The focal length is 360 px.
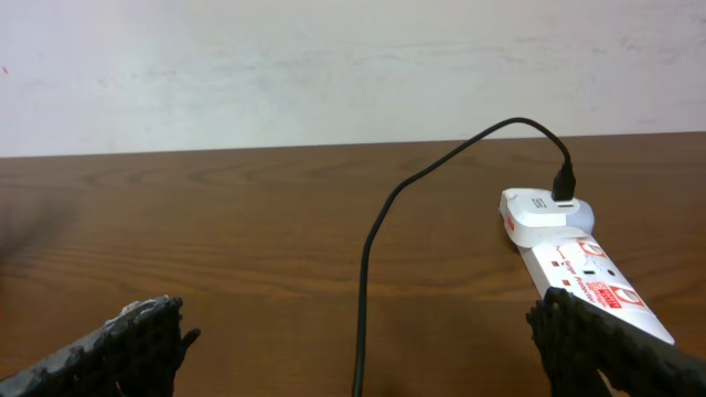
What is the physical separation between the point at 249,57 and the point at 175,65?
0.418 feet

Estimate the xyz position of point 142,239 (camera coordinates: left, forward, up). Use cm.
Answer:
(25.4, 43.7, -5.3)

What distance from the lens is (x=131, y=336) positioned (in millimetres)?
75

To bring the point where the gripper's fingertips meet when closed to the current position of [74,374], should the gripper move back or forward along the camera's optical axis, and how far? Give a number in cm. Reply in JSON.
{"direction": "back", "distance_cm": 3.3}

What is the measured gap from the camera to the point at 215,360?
281 millimetres

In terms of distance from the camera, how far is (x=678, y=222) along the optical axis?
1.189 feet

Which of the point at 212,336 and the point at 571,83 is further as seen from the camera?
the point at 571,83

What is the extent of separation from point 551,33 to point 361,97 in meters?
0.291

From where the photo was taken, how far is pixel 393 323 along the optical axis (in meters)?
0.293

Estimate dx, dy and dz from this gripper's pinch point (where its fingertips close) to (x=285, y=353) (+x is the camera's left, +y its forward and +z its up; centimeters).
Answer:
(5.0, 18.5, -8.8)

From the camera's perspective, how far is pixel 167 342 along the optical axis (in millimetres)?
83

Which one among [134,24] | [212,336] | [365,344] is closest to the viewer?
[365,344]

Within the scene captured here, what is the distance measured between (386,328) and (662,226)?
0.304m

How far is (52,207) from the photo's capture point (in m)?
0.535

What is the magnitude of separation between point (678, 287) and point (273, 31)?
0.570 meters

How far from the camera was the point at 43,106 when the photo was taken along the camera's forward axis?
2.130ft

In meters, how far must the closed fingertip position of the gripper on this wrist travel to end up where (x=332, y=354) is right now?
0.200

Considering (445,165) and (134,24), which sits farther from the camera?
(134,24)

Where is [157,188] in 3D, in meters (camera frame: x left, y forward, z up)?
(0.299, 0.552, 0.014)

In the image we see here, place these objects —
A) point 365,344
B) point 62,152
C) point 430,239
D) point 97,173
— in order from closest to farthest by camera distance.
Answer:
point 365,344
point 430,239
point 97,173
point 62,152

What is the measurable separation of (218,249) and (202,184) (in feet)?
0.596

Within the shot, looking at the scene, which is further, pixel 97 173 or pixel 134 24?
pixel 97 173

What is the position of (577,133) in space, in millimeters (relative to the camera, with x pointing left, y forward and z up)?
(-371, 579, 103)

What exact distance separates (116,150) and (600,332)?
31.41 inches

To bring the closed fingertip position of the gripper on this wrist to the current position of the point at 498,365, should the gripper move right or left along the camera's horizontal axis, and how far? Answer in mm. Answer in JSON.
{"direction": "right", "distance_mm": 106}

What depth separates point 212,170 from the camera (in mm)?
587

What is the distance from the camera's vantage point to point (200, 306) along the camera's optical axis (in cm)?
33.3
